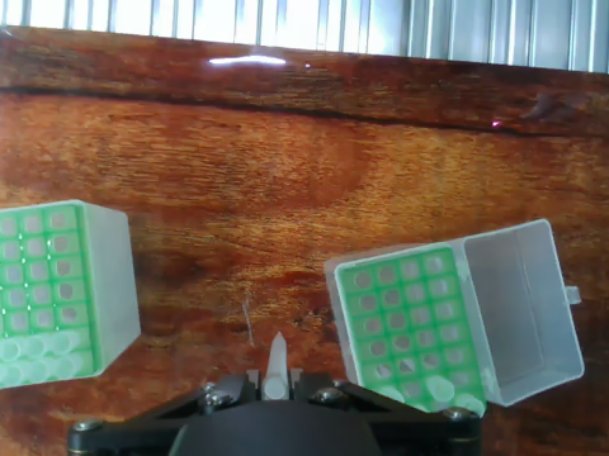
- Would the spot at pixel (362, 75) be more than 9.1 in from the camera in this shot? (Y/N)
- Y
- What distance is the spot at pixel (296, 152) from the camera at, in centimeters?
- That's 42.0 cm.
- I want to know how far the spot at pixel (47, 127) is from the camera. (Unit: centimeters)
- Its depth is about 41.0 cm.
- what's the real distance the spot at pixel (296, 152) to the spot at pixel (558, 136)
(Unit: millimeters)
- Best guess: 199 mm.
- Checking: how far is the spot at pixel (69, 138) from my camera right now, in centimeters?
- 41.1 cm from the camera.
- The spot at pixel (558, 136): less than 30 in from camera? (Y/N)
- Y
